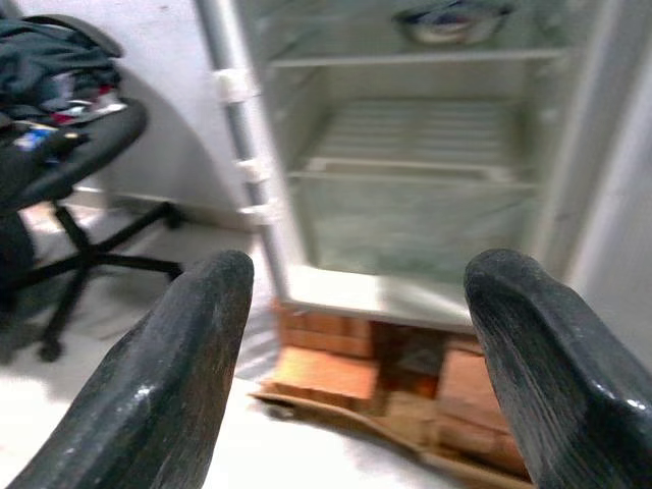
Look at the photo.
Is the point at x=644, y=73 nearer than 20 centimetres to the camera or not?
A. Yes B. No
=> B.
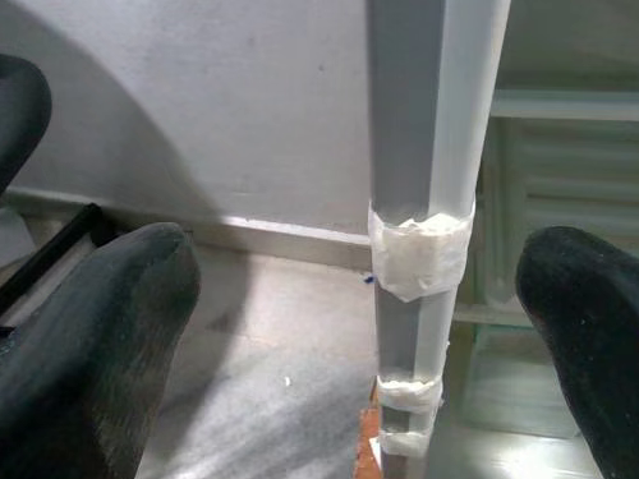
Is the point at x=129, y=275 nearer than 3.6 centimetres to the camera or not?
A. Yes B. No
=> B.
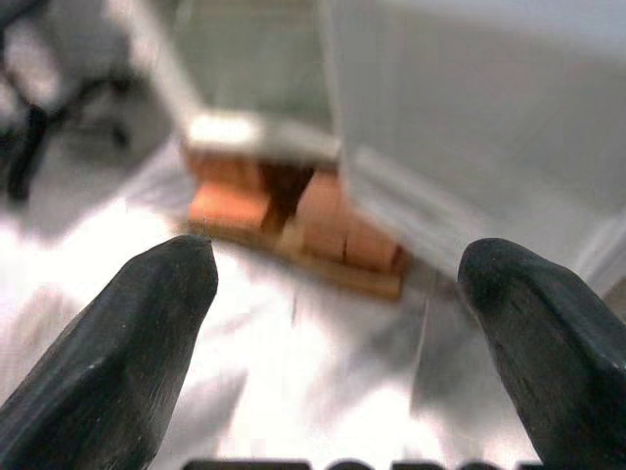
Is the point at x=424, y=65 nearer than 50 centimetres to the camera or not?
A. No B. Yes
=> B.
